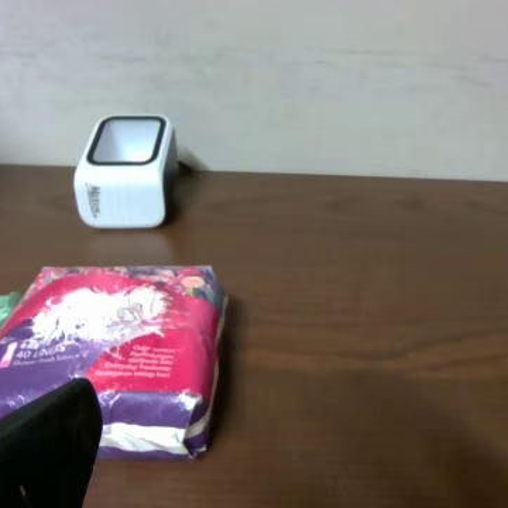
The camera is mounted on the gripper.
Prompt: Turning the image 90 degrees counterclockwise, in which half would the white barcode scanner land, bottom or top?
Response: bottom

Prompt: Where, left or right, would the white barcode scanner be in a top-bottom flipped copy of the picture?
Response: left

